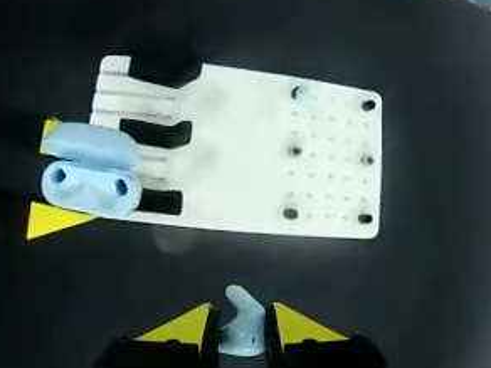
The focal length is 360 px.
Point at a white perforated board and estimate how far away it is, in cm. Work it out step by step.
Location: (274, 162)
Edges: (229, 231), (245, 69)
Span in pixels = sqrt((245 - 229)^2 + (231 - 69)^2) = 163 px
True span: about 15.9 cm
Distance from the camera = focal length * true span / span in pixels = 360 * 15.9 / 163 = 35.1 cm
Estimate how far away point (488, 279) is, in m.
0.391
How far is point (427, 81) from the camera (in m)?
0.395
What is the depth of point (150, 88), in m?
0.323
